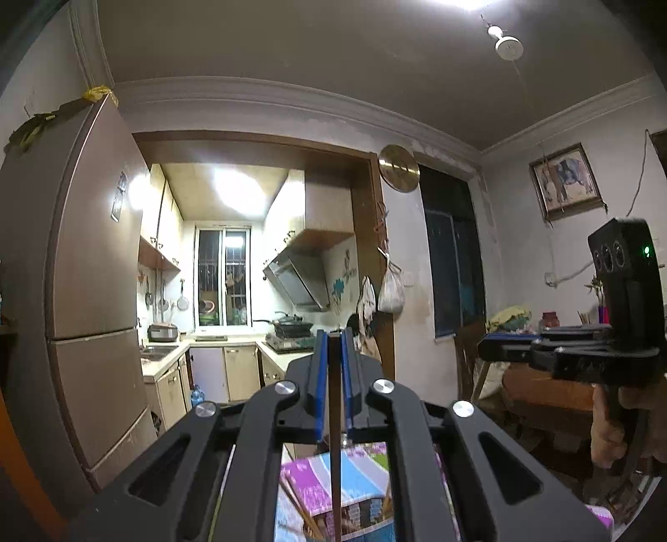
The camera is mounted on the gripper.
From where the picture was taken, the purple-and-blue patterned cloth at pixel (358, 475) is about 51.1 cm away.
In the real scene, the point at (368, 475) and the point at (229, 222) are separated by 335.7 cm, point to point.
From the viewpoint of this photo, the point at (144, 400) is 74.6 cm away.
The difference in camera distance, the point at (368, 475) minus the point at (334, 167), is -110.1 cm.
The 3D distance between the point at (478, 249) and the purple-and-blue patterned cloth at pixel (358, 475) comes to 215.6 cm.
